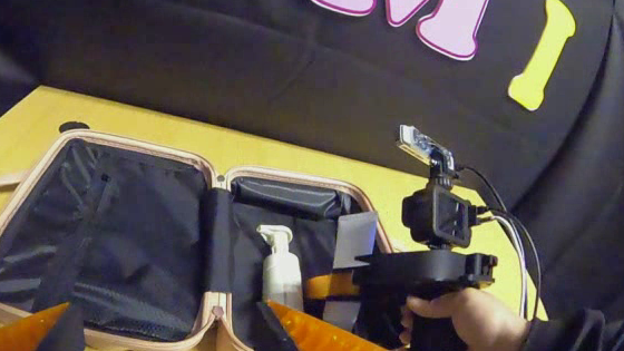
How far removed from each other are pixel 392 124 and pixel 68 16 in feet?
2.08

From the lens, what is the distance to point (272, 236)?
0.47m

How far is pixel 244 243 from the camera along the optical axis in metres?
0.46

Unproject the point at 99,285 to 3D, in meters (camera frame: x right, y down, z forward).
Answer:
(-0.186, 0.123, 0.275)

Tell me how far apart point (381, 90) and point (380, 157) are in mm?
197

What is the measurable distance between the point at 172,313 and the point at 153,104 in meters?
0.45

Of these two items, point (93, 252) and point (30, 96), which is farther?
point (30, 96)

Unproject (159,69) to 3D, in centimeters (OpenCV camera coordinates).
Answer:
(-24.3, -20.2, 52.7)

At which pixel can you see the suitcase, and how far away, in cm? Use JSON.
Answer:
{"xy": [17, 292], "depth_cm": 22.5}

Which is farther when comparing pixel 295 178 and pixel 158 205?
pixel 295 178

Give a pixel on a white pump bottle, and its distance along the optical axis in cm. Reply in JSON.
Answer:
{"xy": [281, 273], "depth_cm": 41.8}

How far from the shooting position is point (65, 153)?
0.39 m

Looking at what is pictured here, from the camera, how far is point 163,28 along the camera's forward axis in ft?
1.52

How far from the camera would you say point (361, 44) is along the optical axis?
55.5cm

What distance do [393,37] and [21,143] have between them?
64.7 centimetres

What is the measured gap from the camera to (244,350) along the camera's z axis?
296 millimetres

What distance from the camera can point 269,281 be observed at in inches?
16.13

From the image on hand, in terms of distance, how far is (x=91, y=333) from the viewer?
0.779 ft

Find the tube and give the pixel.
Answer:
(354, 239)
